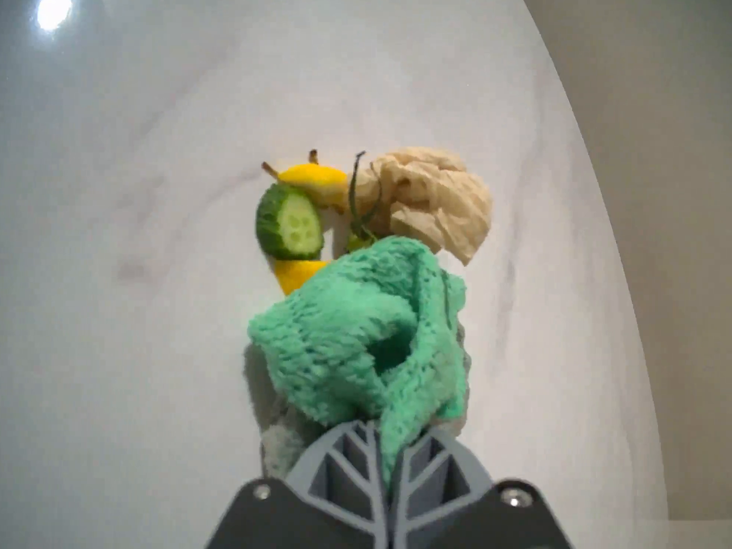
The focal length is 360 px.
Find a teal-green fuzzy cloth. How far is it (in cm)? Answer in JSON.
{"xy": [359, 343], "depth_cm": 9.9}
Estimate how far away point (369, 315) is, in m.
0.103
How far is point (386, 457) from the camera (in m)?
0.086
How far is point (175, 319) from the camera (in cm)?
9.4
